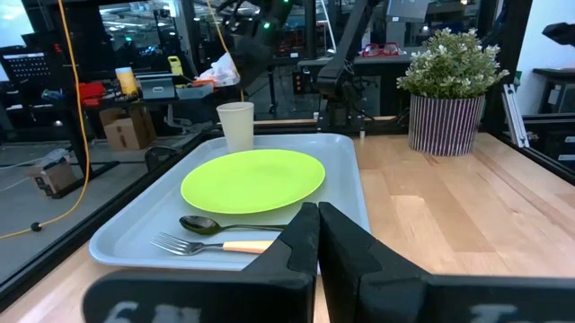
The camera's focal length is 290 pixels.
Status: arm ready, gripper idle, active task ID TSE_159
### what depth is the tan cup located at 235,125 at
636 millimetres.

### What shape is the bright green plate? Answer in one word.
Round

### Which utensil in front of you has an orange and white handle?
a fork

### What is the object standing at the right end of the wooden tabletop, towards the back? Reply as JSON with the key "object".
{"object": "potted plant"}

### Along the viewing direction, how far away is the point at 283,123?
846 millimetres.

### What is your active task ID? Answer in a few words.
TSE_159

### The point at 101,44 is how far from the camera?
3141 millimetres.

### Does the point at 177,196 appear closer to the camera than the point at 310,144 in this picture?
Yes.

